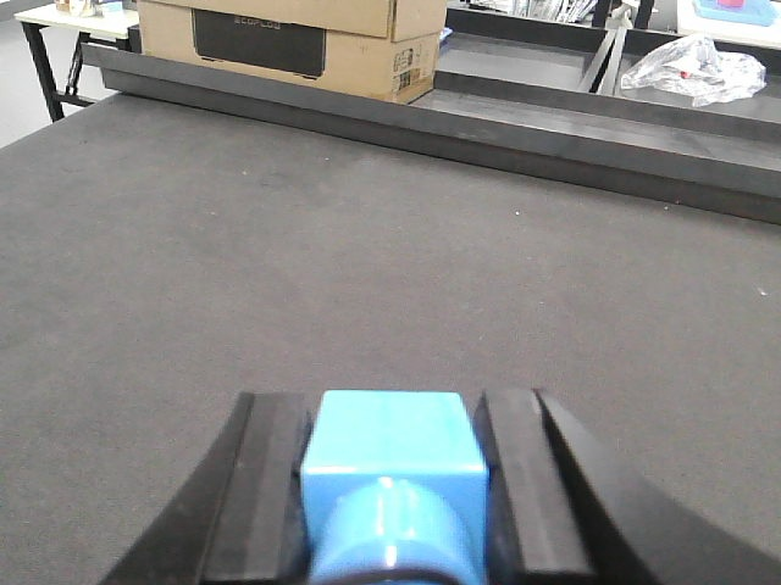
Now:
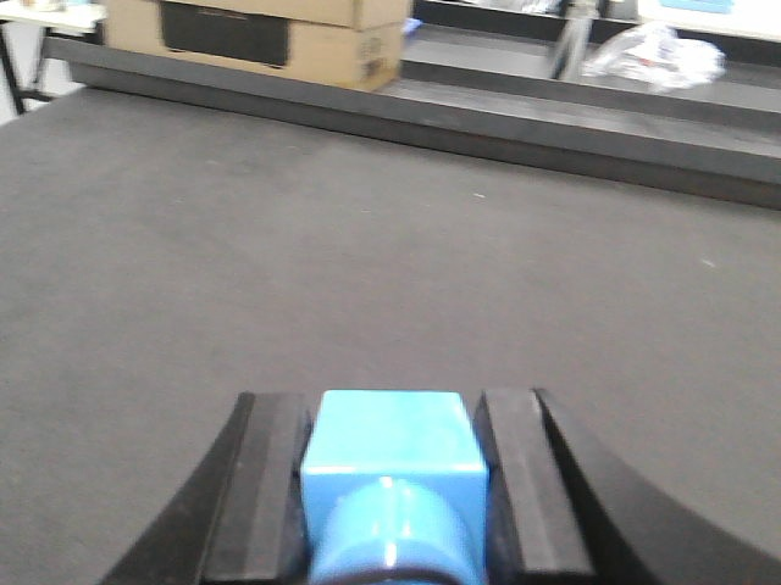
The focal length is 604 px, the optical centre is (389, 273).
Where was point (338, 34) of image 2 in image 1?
[375, 45]
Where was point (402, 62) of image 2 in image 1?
[437, 73]
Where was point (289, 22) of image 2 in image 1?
[324, 32]
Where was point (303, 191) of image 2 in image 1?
[336, 205]
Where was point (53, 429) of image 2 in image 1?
[79, 450]
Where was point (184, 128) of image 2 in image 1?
[217, 137]
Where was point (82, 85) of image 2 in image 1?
[115, 92]
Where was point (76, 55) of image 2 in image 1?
[108, 62]
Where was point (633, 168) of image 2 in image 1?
[679, 188]
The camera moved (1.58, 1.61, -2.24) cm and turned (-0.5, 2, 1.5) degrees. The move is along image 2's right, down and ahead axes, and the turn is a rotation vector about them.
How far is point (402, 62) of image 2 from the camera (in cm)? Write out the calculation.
Match in image 1: (437, 73)
Lens distortion: small
With the camera's turn undone = (437, 73) rotated by (0.5, -2, -1.5) degrees = (411, 67)
Shift in x = 411 - 402 = 9 px, too small to triangulate
Depth by eye: about 122.8 cm
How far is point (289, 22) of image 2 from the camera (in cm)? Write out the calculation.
Match in image 1: (324, 32)
Lens distortion: small
With the camera's turn undone = (324, 32) rotated by (0.5, -2, -1.5) degrees = (296, 27)
Shift in x = 296 - 289 = 7 px, too small to triangulate
Depth by eye: about 96.6 cm
